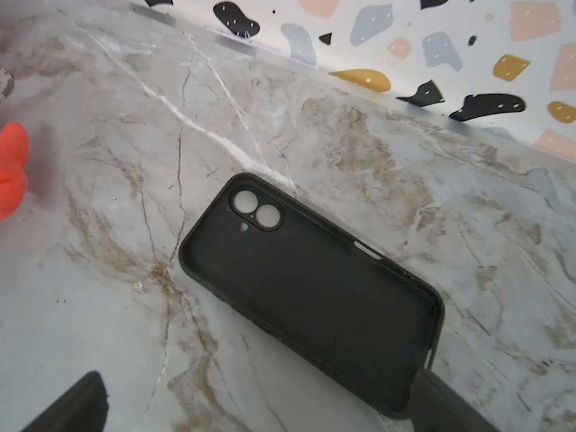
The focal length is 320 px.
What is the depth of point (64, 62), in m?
0.26
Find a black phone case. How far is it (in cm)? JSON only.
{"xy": [358, 316], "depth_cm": 18.4}
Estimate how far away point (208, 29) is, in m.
0.33
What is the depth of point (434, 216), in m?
0.23
